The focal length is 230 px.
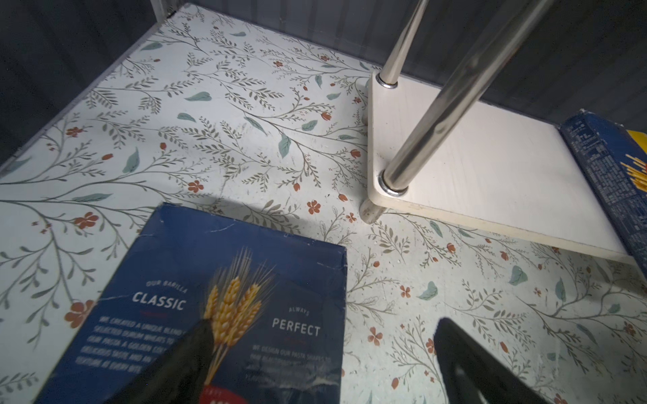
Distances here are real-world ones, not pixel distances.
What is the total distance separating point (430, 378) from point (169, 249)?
0.236m

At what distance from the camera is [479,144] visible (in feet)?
0.929

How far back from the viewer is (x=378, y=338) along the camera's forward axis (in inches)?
8.29

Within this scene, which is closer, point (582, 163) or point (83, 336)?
point (83, 336)

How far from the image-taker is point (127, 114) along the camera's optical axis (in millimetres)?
265

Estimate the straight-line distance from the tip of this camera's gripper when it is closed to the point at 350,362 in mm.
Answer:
131

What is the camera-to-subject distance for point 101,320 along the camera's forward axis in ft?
0.387

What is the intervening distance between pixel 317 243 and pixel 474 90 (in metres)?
0.132

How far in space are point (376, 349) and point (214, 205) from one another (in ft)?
0.671

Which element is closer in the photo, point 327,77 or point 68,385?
point 68,385

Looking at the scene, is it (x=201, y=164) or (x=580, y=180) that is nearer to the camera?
(x=201, y=164)

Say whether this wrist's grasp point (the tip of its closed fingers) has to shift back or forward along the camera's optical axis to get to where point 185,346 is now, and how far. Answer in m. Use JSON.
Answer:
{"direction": "back", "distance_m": 0.018}

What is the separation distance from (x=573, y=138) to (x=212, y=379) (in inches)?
19.38

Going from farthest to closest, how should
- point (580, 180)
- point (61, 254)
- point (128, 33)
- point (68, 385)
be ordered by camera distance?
point (128, 33) → point (580, 180) → point (61, 254) → point (68, 385)

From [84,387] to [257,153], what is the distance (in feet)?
0.737

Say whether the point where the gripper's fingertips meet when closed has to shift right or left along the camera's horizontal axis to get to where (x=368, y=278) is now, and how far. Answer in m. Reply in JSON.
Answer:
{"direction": "right", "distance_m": 0.046}

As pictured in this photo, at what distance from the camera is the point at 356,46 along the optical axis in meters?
0.471

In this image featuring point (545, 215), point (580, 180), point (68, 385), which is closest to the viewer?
point (68, 385)

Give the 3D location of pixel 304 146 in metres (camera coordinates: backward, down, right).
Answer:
(-0.303, -0.068, -0.027)

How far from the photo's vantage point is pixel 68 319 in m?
0.168

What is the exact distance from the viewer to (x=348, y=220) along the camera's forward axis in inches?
10.40

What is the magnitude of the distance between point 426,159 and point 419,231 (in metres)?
0.125

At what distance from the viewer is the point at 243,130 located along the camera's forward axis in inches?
11.59

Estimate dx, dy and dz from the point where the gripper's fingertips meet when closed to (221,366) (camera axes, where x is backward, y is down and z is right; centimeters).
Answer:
(-2.5, 3.0, -5.3)

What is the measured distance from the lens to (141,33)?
0.402 meters

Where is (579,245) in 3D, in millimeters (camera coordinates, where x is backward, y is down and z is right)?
(-240, 43, 271)

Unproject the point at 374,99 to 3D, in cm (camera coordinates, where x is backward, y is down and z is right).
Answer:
(-27.9, -11.7, 6.2)
